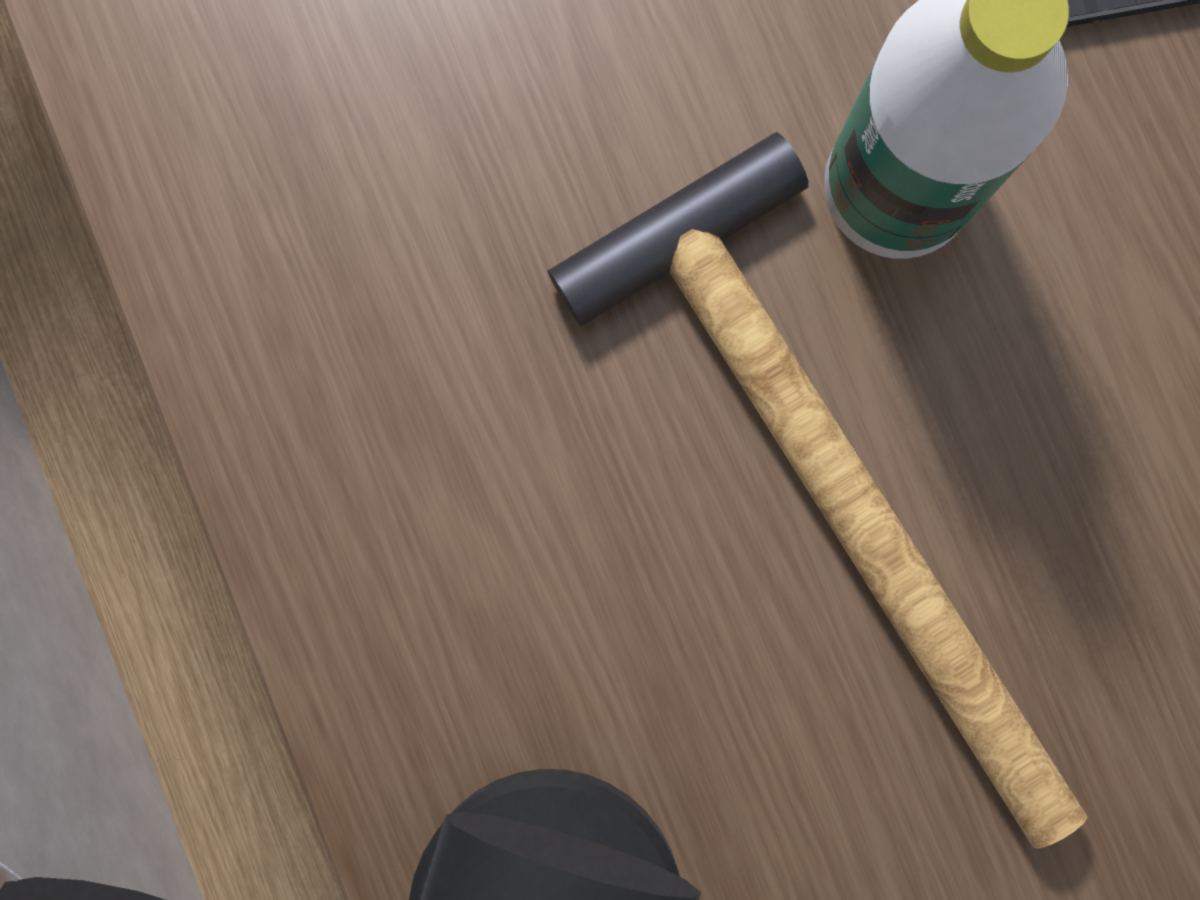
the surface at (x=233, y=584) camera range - 690 mm
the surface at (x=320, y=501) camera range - 694 mm
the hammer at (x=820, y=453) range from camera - 670 mm
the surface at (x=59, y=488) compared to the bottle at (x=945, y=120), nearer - the bottle at (x=945, y=120)
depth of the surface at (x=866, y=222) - 669 mm
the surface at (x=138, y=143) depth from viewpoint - 709 mm
